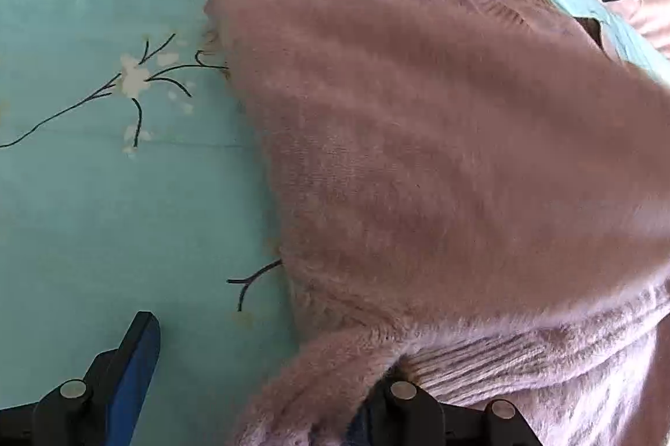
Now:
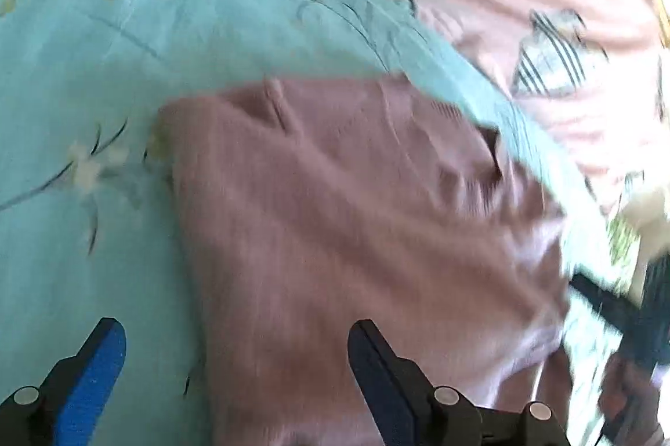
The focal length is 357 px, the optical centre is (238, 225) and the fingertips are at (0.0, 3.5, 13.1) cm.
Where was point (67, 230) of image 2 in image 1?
[113, 129]
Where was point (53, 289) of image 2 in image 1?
[96, 186]
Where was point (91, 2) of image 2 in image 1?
out of view
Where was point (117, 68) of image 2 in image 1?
out of view
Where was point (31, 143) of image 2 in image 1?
[82, 66]
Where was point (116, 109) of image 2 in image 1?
[164, 23]
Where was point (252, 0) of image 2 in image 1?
out of view
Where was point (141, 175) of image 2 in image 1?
[194, 70]
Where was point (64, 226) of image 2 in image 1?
[109, 126]
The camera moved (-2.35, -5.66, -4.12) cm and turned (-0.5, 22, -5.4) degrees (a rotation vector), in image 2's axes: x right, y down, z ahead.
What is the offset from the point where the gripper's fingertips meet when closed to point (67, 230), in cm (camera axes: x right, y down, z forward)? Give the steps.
In image 1: (113, 129)
Lens distortion: large, but it mostly cancels out here
Without the rotation = (113, 129) rotated by (0.5, -22, 5.4) degrees = (-62, 79)
Parallax in y = 79 - 230 = -151 px
Pixels from centre = 79 - 225 = -146 px
Depth = (focal length · move down - pixels from centre · move ahead) / parallax = (357 · (-5.66) - (-146) · (-4.12)) / (-151) = (-2020.62 - 601.52) / (-151) = -2622.14 / (-151) = 17.4 cm
Right of the camera ≈ -9.1 cm
Down from the camera ≈ 0.3 cm
From the fingertips = (right, down, depth) - fingertips = (-9.1, 0.3, 17.4) - (0.0, 3.5, 13.1) = (-9.1, -3.2, 4.3) cm
Is that point where the fingertips would close? no
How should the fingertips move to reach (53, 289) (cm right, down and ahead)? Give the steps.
In image 1: (96, 186)
Lens distortion: large, but it mostly cancels out here
Without the rotation = (96, 186) rotated by (0.5, -22, 5.4) degrees = (-97, 147)
Parallax in x = -97 - 53 = -150 px
Pixels from centre = -97 - 238 = -335 px
Depth = (focal length · move right - pixels from centre · move ahead) / parallax = (357 · (-2.35) - (-335) · (-4.12)) / (-150) = (-838.95 - 1380.2) / (-150) = -2219.15 / (-150) = 14.8 cm
Right of the camera ≈ -8.6 cm
Down from the camera ≈ 3.0 cm
From the fingertips = (right, down, depth) - fingertips = (-8.6, 3.0, 14.8) - (0.0, 3.5, 13.1) = (-8.6, -0.5, 1.7) cm
Is that point where the fingertips would close? no
